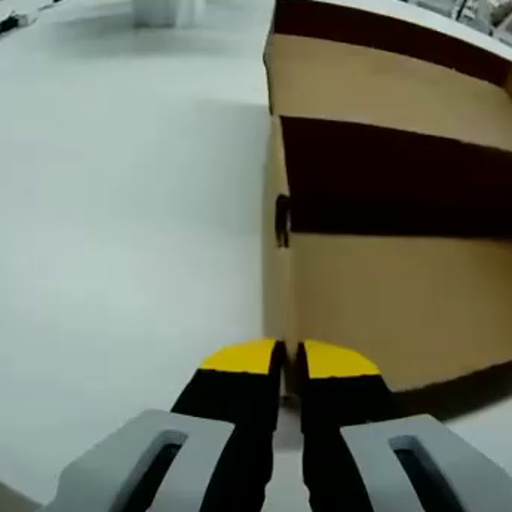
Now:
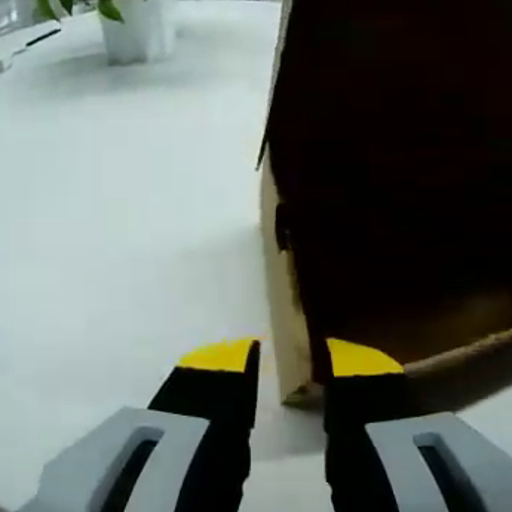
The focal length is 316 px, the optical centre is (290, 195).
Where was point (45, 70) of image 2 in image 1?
[71, 28]
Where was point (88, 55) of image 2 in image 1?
[115, 15]
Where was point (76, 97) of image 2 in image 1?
[98, 57]
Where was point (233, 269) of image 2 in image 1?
[238, 252]
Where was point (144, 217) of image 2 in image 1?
[153, 188]
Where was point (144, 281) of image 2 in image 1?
[145, 255]
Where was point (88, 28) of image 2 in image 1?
out of view
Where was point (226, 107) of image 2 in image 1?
[251, 81]
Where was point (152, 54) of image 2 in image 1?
[180, 19]
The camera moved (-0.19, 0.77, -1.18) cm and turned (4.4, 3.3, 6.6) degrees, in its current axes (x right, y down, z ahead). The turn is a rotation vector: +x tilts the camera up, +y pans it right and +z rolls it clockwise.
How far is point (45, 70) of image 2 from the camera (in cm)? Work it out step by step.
Match in image 1: (71, 28)
Lens distortion: too large to triangulate
Estimated depth ≈ 42.5 cm
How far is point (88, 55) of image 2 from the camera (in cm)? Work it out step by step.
Match in image 1: (115, 15)
Lens distortion: too large to triangulate
Estimated depth ≈ 47.4 cm
